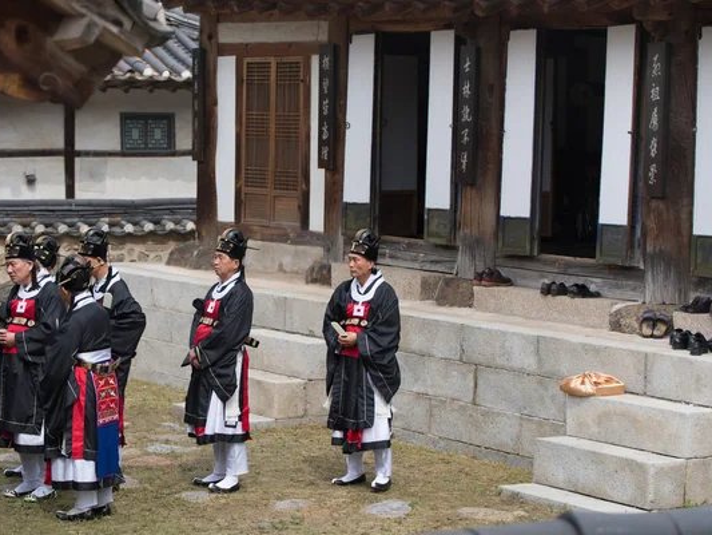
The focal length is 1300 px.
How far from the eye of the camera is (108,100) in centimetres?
2151

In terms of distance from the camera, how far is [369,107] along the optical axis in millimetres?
13986

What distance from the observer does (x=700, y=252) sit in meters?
11.0

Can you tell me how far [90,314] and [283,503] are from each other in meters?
2.06

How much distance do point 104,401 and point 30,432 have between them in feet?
3.26

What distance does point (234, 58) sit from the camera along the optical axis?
15.6m

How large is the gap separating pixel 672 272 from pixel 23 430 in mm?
5546

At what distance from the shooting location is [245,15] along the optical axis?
15395 mm

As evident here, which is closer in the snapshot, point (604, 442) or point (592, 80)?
point (604, 442)

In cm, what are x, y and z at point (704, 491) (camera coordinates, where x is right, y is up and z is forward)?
(253, -163, 948)

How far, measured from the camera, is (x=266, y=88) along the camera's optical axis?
50.5ft

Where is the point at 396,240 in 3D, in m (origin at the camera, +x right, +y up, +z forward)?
(0.44, 0.30, 14.20)

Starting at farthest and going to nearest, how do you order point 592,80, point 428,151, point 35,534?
point 592,80, point 428,151, point 35,534

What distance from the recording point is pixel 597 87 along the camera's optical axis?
1720 centimetres

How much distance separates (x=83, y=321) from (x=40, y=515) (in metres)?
1.56

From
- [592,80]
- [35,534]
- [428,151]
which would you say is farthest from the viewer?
[592,80]

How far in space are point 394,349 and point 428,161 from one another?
370 cm

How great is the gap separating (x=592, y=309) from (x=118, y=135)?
11.9m

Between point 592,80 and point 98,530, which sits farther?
point 592,80

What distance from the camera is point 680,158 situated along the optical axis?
11.1 metres

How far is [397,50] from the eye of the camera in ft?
51.7

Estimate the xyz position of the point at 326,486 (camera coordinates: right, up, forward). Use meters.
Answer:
(-0.23, -1.74, 10.40)

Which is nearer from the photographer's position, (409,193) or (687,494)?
(687,494)
